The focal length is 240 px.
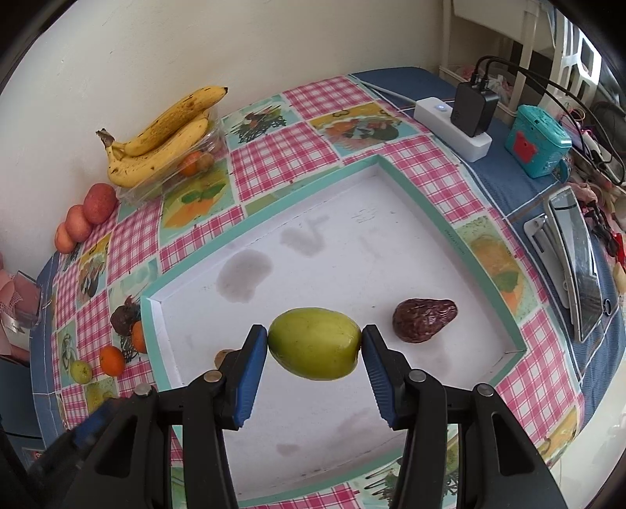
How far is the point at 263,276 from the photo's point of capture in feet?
0.72

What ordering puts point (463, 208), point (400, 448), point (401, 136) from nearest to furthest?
1. point (400, 448)
2. point (463, 208)
3. point (401, 136)

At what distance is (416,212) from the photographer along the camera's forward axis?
0.678 ft

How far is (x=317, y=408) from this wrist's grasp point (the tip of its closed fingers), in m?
0.08

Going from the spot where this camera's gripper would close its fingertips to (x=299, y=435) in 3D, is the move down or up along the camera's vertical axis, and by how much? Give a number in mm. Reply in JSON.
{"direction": "down", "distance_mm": 98}

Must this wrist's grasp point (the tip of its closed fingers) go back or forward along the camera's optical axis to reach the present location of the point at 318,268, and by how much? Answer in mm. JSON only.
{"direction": "forward", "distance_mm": 82}

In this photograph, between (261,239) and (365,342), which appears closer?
(365,342)

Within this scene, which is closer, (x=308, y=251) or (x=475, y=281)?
(x=475, y=281)

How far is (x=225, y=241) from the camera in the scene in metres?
0.22

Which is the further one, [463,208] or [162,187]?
[162,187]

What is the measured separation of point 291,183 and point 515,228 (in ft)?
0.84

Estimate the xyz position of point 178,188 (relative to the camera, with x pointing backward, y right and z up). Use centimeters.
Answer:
(-29.8, -19.4, 11.7)

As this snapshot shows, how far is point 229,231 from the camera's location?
0.694ft

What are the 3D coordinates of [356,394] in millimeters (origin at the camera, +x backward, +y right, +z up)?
(-167, 34, -97)

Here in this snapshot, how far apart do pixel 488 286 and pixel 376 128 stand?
0.759 ft

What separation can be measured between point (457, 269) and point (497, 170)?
170 millimetres

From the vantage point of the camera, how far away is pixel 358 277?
202mm

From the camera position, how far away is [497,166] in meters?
0.22

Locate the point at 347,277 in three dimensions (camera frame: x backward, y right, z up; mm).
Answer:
(-204, 30, -7)

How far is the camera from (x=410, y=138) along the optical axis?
0.25 m

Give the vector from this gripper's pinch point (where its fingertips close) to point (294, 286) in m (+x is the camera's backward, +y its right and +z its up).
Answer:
(-0.080, -0.017, 0.021)

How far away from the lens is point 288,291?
209mm

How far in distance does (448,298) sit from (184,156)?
1.077 feet

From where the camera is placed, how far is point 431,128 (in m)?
0.26

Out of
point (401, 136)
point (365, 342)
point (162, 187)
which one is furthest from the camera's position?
point (162, 187)

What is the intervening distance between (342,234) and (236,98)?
1.123ft

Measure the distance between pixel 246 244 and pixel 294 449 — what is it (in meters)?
0.20
